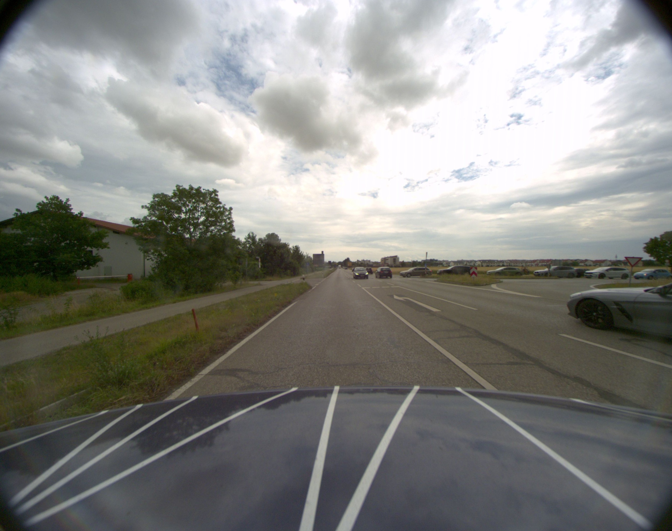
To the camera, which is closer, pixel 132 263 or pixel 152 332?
pixel 152 332

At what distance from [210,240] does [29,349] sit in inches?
533

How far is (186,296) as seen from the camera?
15.1 metres

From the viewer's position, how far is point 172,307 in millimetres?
11815

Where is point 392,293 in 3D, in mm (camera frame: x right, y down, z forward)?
(3498, 1567, 14868)

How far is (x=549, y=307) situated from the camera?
8662 millimetres

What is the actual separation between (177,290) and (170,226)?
6834mm

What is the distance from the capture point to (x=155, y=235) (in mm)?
17281

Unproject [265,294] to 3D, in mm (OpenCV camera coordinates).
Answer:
(-4694, 1703, 15390)

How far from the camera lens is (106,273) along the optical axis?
1316 inches

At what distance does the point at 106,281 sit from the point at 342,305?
37.5 m

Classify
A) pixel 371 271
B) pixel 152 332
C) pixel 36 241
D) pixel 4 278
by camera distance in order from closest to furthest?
pixel 152 332
pixel 4 278
pixel 36 241
pixel 371 271

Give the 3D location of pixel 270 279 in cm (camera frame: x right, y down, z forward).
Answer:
(-987, 160, 3455)

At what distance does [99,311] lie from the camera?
32.3ft

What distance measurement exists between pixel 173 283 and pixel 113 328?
863 centimetres

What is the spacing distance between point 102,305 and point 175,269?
6.27 m

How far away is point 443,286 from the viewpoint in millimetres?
18215

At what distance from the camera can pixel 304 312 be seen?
30.6 ft

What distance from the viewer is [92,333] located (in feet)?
23.2

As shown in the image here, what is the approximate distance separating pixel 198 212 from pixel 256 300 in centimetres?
1076

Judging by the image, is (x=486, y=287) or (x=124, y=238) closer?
(x=486, y=287)

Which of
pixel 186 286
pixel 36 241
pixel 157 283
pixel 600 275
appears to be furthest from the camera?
pixel 600 275

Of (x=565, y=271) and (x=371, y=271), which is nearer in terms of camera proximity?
(x=565, y=271)
